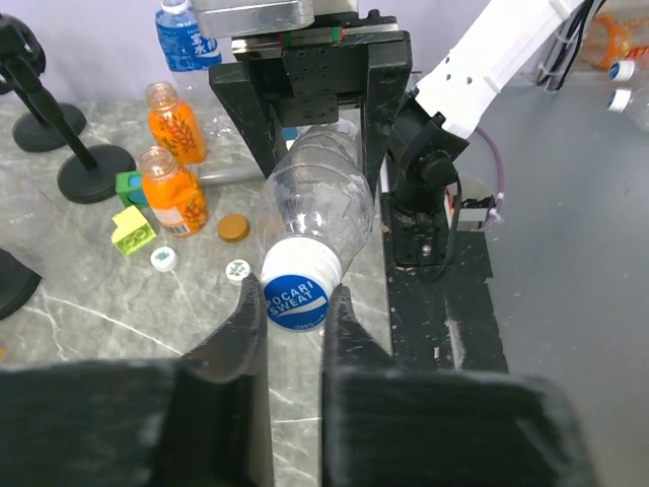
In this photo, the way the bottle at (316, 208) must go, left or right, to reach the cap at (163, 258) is left.
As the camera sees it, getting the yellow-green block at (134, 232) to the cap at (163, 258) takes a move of 4.0 cm right, 3.2 cm down and 0.7 cm back.
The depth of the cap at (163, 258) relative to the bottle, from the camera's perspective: farther.
